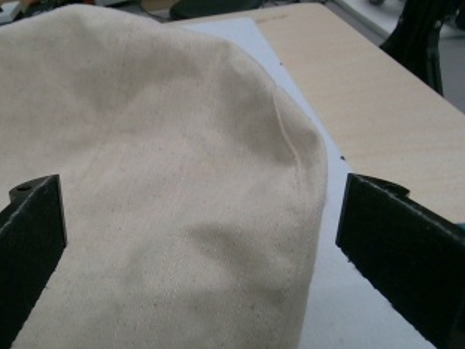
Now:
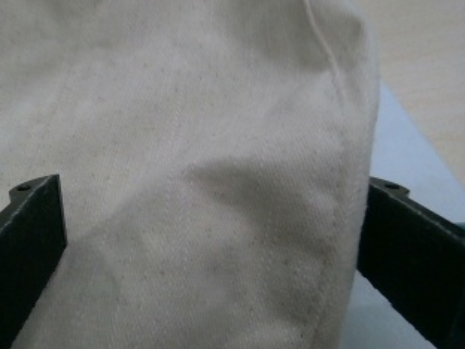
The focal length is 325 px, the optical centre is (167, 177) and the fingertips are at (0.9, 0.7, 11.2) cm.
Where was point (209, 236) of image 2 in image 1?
[194, 281]
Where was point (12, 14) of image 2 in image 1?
[64, 104]
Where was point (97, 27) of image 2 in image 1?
[126, 118]
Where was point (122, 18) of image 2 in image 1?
[146, 113]
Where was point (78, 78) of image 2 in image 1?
[107, 153]
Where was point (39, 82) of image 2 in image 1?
[77, 154]
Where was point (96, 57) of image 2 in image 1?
[123, 139]
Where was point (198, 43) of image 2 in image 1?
[202, 136]
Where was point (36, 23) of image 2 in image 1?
[81, 112]
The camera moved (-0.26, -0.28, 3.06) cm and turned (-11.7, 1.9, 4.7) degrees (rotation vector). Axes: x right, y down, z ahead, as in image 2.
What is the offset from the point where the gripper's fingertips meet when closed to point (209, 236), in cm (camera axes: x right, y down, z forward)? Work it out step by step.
Match in image 1: (194, 281)
Lens distortion: small
With the camera's turn undone = (194, 281) rotated by (11.7, -1.9, -4.7) degrees = (188, 209)
Disparity in y = 209 - 236 = -27 px
Pixels from centre = 209 - 177 = 32 px
Depth = (focal length × move down - pixels from centre × move ahead) / disparity = (325 × (-0.28) - 32 × 3.06) / (-27) = (-91 - 97.92) / (-27) = -188.92 / (-27) = 7.0 cm
Right of the camera = (x - centre x) × depth / focal length = (209 - 167) × 7.0 / 325 = 0.9 cm
Down from the camera = (y - centre y) × depth / focal length = (236 - 177) × 7.0 / 325 = 1.3 cm
Offset = (right, down, depth) - fingertips = (0.9, 1.3, 7.0) - (0.9, 0.7, 11.2) = (0.0, 0.6, -4.2) cm
If I closed now, would that point be between the fingertips? maybe
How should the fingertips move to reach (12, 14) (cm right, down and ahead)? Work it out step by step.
Match in image 1: (64, 104)
Lens distortion: small
With the camera's turn undone = (64, 104) rotated by (11.7, -1.9, -4.7) degrees = (35, 39)
Disparity in y = 39 - 14 = 25 px
Pixels from centre = 39 - 177 = -138 px
Depth = (focal length × move down - pixels from centre × move ahead) / disparity = (325 × (-0.28) - (-138) × 3.06) / 25 = (-91 - (-422.28)) / 25 = 331.28 / 25 = 13.3 cm
Right of the camera = (x - centre x) × depth / focal length = (12 - 167) × 13.3 / 325 = -6.3 cm
Down from the camera = (y - centre y) × depth / focal length = (14 - 177) × 13.3 / 325 = -6.7 cm
Offset = (right, down, depth) - fingertips = (-6.3, -6.7, 13.3) - (0.9, 0.7, 11.2) = (-7.2, -7.4, 2.1) cm
If I closed now, would that point be between the fingertips? no
